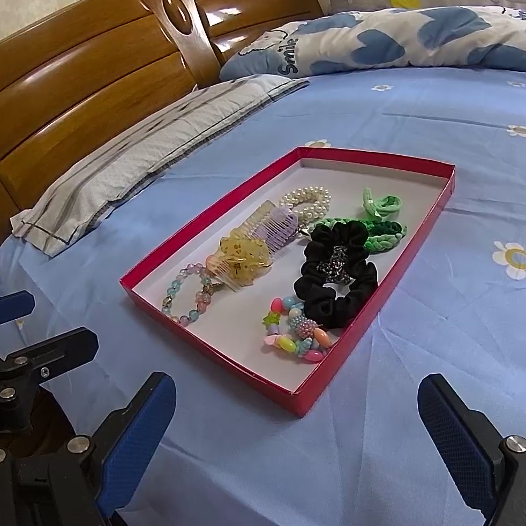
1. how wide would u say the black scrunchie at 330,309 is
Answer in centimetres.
5.7 cm
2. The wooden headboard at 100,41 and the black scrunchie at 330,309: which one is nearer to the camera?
The closer one is the black scrunchie.
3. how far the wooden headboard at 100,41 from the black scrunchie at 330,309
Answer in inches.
I'd say 42.2 in.
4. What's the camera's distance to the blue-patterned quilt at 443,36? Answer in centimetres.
62.6 cm, roughly.
